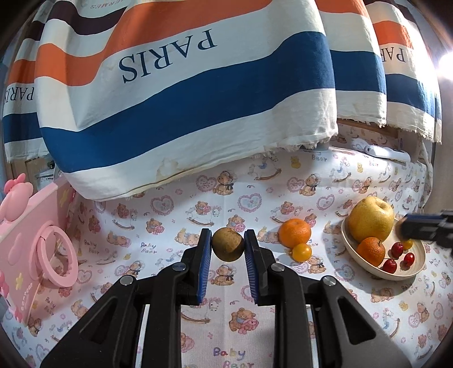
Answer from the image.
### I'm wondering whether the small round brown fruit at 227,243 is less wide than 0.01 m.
No.

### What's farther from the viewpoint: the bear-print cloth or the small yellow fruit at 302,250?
bear-print cloth

